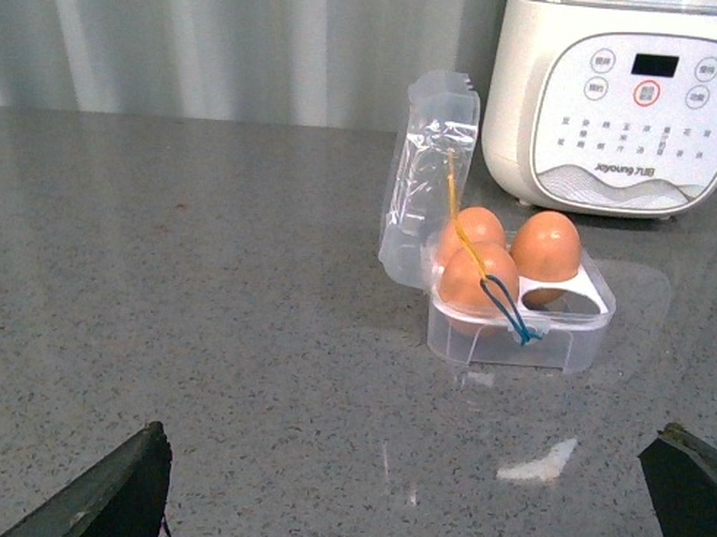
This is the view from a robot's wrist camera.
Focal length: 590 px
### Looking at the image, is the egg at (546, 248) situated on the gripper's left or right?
Right

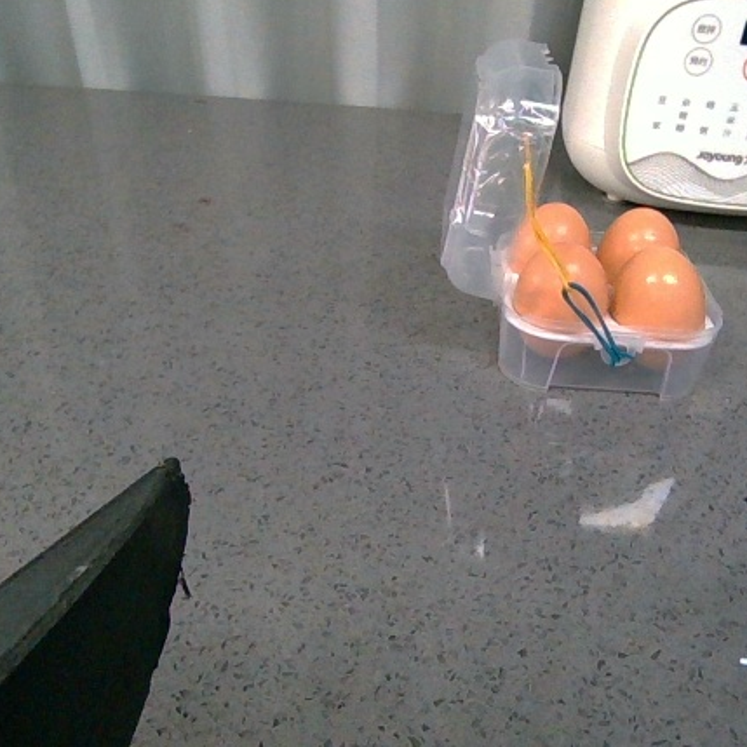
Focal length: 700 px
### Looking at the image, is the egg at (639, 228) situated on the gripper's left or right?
Right

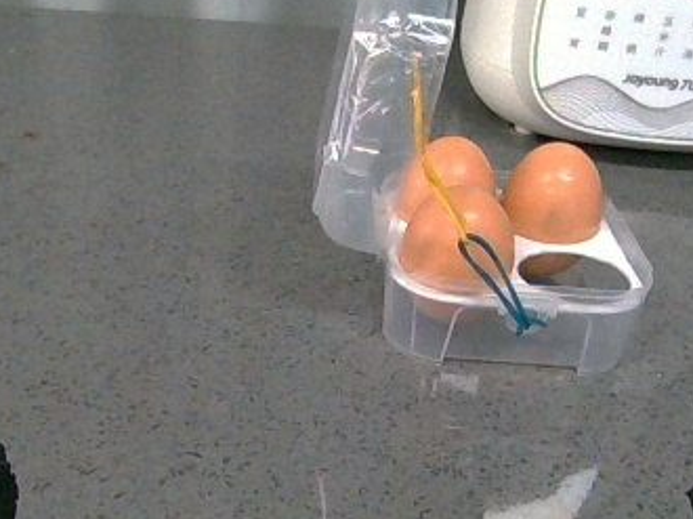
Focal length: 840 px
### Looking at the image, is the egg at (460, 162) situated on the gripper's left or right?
Right

